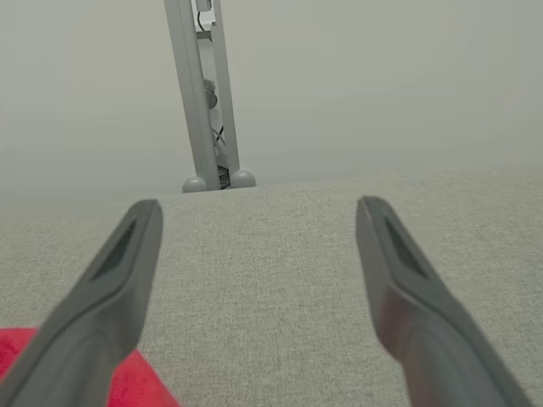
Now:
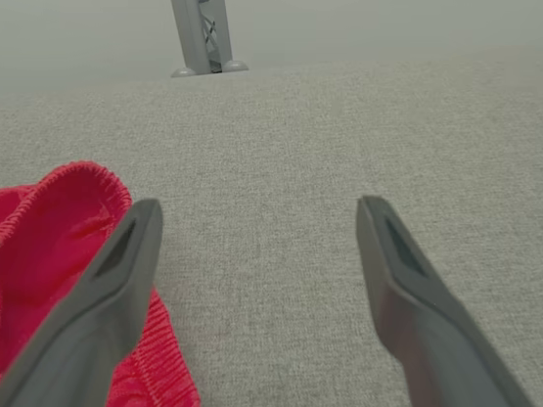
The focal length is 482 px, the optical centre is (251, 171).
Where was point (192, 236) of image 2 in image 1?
[218, 349]
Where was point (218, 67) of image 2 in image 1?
[226, 173]
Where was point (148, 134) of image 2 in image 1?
[173, 250]
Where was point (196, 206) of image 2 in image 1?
[220, 320]
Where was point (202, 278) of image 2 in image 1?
[229, 389]
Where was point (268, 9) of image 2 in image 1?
[273, 125]
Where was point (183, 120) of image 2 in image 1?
[204, 237]
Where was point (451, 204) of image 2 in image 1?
hidden
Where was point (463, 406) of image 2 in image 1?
on the gripper
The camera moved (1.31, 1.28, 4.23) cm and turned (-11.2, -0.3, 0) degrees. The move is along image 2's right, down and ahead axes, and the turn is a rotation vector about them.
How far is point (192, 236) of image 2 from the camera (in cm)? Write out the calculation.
Match in image 1: (218, 349)
Lens distortion: small
Corrected for the turn = (218, 349) rotated by (11.2, 0.3, 0) degrees = (222, 248)
Disparity in x = 222 − 192 = 30 px
Pixels from centre = 222 − 251 = -29 px
Depth = (focal length × move right − pixels from centre × move ahead) ÷ disparity = (482 × 1.31 − (-29) × 4.23) ÷ 30 = (631.42 − (-122.67)) ÷ 30 = 754.09 ÷ 30 = 25.1 cm
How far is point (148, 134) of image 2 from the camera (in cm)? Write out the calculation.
Match in image 1: (173, 250)
Lens distortion: small
Corrected for the turn = (173, 250) rotated by (11.2, 0.3, 0) degrees = (177, 155)
Disparity in x = 177 − 148 = 29 px
Pixels from centre = 177 − 251 = -74 px
Depth = (focal length × move right − pixels from centre × move ahead) ÷ disparity = (482 × 1.31 − (-74) × 4.23) ÷ 29 = (631.42 − (-313.02)) ÷ 29 = 944.44 ÷ 29 = 32.6 cm
